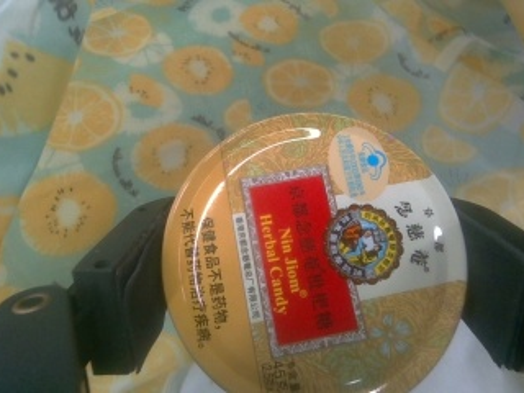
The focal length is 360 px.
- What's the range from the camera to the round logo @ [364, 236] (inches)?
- roughly 2.8 in
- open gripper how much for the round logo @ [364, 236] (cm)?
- roughly 1.5 cm
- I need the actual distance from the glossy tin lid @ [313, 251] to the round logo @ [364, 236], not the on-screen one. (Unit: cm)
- roughly 1.1 cm
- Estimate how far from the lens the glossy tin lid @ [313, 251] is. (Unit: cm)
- roughly 7.1 cm
